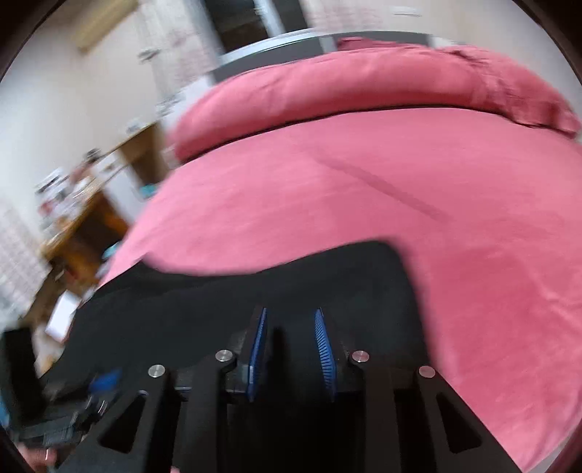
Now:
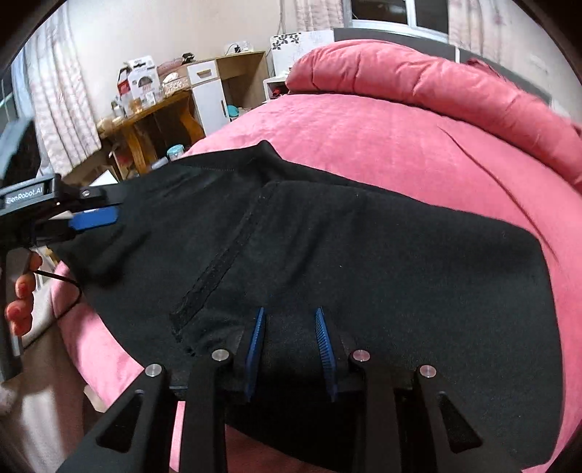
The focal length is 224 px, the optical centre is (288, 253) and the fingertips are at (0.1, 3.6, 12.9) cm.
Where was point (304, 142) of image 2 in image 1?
[182, 230]
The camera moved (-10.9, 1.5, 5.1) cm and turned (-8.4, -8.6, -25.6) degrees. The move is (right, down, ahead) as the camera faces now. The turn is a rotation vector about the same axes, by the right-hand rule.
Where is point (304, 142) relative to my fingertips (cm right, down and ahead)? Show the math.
Same point in image 1: (182, 230)
Lens distortion: too large to triangulate
Depth by eye ≈ 29.7 cm
Right of the camera ≈ 2.3 cm
Down from the camera ≈ -16.3 cm
Offset = (right, down, depth) - fingertips = (2.3, -16.3, 29.7) - (0.1, 3.6, 12.9) = (2.2, -19.9, 16.8) cm
Between the fingers? no
